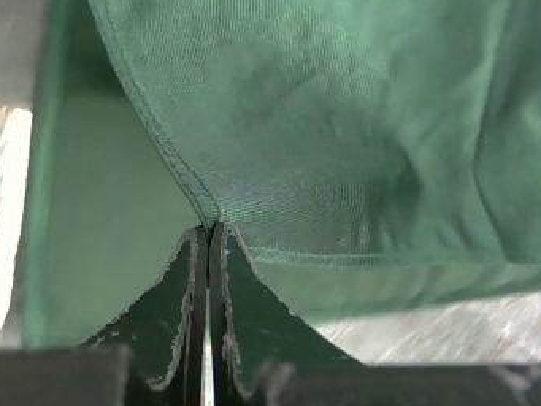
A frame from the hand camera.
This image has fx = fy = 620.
How far from the surface at [394, 295] is the surface at [324, 149] in metres?
0.119
I'd like to know the distance between the surface at [202, 122] and the surface at [538, 159]. Use metres.
0.241
What distance separates the surface at [15, 284] from the surface at [111, 78] in metres?
0.084
From the camera, how far is the surface at [15, 284] in metres?
0.225
